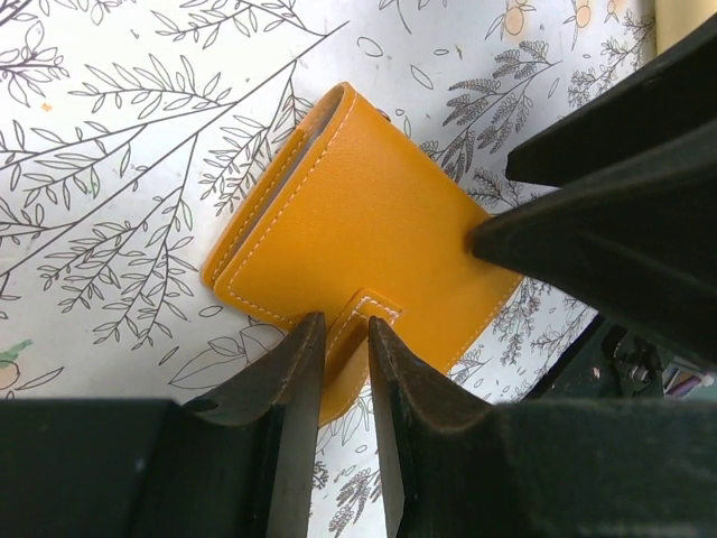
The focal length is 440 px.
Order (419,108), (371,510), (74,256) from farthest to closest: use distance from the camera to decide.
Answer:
(371,510), (419,108), (74,256)

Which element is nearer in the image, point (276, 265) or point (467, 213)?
point (276, 265)

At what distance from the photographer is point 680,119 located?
142 mm

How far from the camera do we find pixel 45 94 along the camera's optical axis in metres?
0.109

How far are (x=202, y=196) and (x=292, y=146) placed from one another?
0.032 metres

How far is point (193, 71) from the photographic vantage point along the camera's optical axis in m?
0.126

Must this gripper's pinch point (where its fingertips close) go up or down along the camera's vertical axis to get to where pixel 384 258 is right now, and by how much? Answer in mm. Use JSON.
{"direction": "up", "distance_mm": 23}

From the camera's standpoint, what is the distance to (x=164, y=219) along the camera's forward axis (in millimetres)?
130

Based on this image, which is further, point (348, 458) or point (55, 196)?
point (348, 458)

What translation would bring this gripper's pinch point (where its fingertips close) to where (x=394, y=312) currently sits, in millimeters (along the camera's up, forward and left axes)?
(4, 6, -18)

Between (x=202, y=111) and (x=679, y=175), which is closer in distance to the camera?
(x=679, y=175)

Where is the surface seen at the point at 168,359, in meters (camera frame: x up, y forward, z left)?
(-0.028, 0.140, 0.058)

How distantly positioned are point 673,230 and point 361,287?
0.088 m

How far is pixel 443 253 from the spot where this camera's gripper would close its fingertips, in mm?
43

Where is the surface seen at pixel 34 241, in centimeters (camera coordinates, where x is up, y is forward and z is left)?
(0.8, 11.5, 8.4)

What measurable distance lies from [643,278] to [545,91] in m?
0.116

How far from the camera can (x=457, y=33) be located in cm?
17.0

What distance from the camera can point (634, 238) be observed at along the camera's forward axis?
117 millimetres

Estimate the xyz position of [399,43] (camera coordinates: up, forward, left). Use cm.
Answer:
(8.3, 15.8, -1.8)

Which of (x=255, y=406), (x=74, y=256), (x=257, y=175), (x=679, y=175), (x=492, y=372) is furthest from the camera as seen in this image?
(x=492, y=372)

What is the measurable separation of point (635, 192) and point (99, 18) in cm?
14.3

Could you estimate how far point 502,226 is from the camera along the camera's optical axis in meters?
0.140

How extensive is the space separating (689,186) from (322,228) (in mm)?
93

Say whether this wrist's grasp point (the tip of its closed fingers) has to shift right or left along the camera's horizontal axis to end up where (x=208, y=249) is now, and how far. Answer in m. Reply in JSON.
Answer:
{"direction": "left", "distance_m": 0.043}

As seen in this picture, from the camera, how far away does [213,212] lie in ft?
0.450

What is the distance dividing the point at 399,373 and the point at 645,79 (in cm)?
12.9

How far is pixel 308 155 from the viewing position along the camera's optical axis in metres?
0.122
